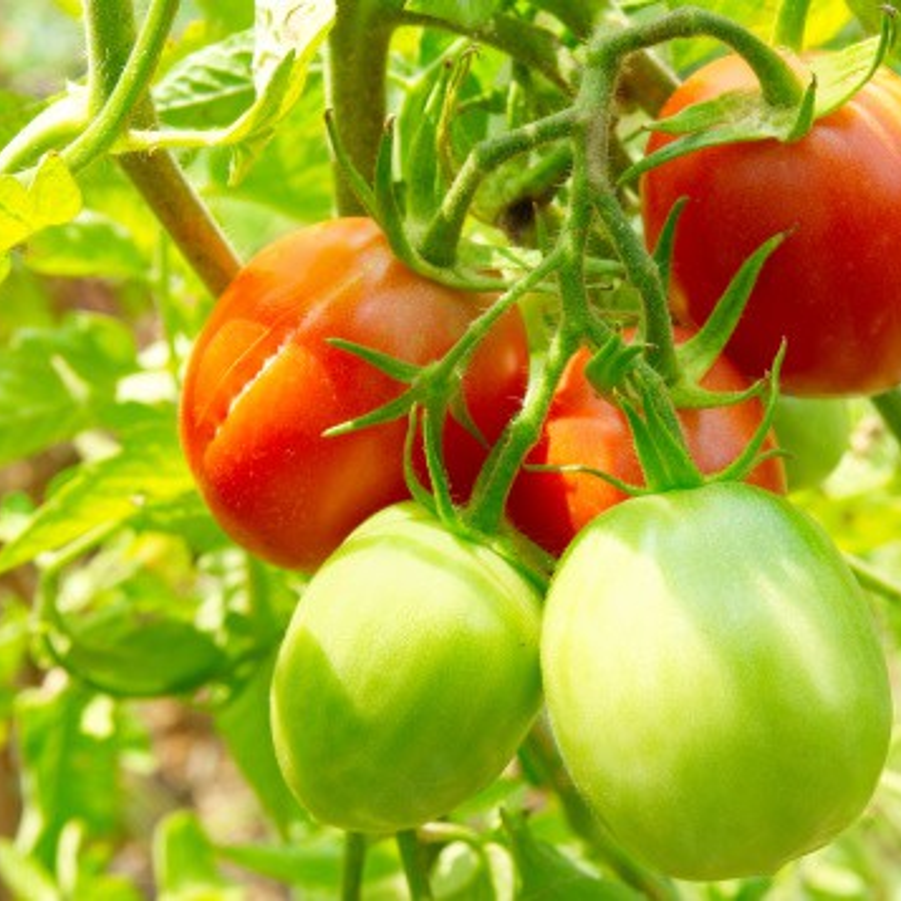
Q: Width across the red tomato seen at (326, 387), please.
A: 5.6 cm
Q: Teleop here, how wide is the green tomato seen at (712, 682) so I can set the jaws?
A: 6.1 cm
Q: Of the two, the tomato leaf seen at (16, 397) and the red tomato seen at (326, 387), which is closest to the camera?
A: the red tomato
